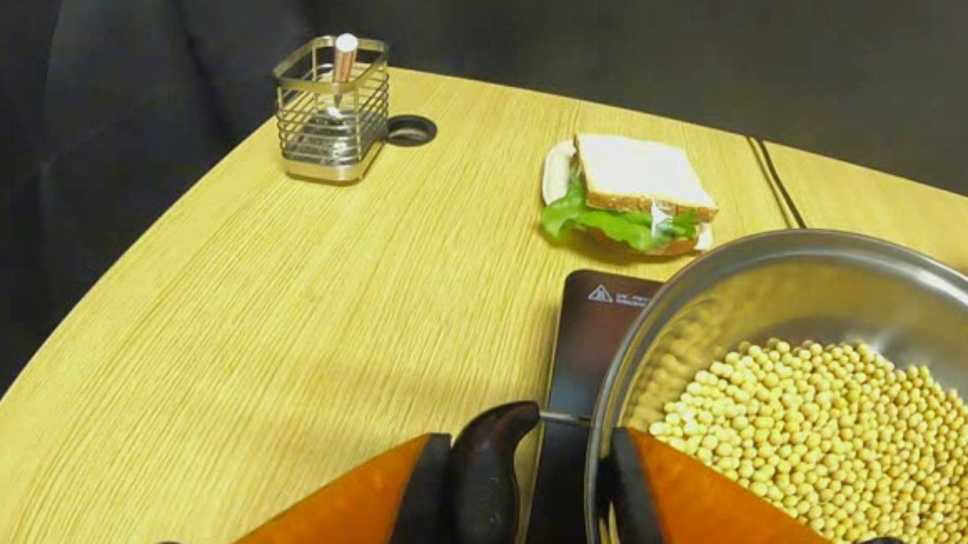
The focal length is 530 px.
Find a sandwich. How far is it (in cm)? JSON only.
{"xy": [625, 191], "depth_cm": 37.8}
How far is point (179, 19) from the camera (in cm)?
54.2
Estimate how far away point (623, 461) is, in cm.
11.8
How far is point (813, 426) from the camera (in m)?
0.200
